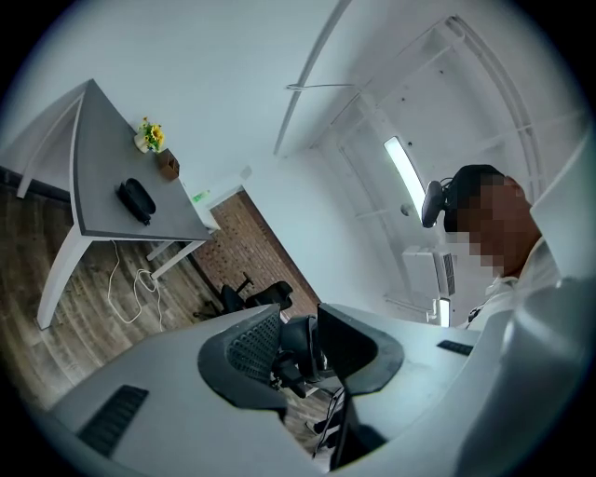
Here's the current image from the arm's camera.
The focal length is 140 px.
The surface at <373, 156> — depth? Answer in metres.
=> ~1.90 m
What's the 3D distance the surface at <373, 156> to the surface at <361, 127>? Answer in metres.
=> ~0.51 m
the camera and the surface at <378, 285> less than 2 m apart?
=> No
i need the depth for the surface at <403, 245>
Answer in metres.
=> ~2.30 m
